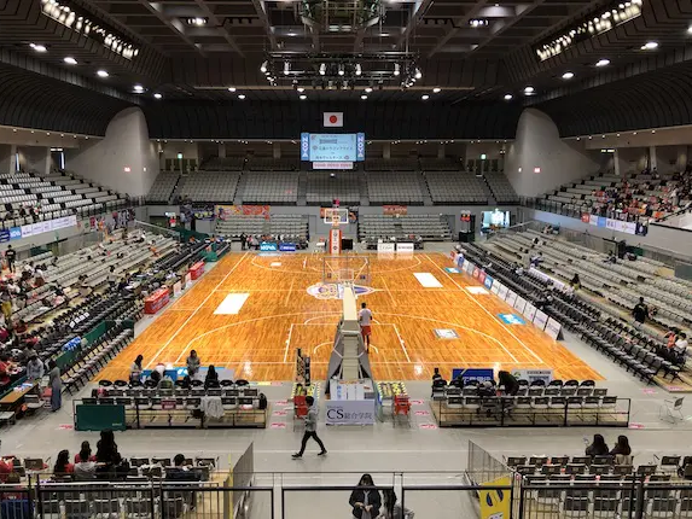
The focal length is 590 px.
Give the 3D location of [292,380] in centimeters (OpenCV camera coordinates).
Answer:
(-156, 356, 1737)

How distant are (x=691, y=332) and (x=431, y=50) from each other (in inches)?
700

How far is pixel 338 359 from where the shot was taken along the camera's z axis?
15977 mm

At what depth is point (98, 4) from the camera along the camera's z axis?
21368 millimetres

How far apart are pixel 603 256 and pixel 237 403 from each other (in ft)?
79.4

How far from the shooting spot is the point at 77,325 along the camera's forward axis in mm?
20190

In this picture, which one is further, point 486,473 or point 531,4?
point 531,4

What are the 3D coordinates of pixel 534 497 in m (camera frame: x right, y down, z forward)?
(2.59, 3.28, 8.23)

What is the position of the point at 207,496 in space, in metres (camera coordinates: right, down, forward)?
(-2.00, 3.42, 8.51)

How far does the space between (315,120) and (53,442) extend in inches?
1526

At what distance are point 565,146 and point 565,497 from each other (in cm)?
4273

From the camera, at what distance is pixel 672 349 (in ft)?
60.1

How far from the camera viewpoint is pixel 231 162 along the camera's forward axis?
5448 centimetres

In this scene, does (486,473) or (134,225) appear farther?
(134,225)

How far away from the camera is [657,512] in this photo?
814cm

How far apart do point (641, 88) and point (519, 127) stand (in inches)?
659

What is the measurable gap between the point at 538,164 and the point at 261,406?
38811mm

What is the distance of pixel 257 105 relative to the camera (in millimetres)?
46762

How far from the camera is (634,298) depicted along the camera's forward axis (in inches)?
999

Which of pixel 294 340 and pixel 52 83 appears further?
pixel 52 83

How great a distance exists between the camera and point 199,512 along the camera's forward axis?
27.3ft

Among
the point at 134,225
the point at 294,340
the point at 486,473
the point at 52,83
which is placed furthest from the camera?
the point at 134,225

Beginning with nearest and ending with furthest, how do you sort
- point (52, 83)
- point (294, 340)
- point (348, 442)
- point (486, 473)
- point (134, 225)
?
point (486, 473)
point (348, 442)
point (294, 340)
point (52, 83)
point (134, 225)
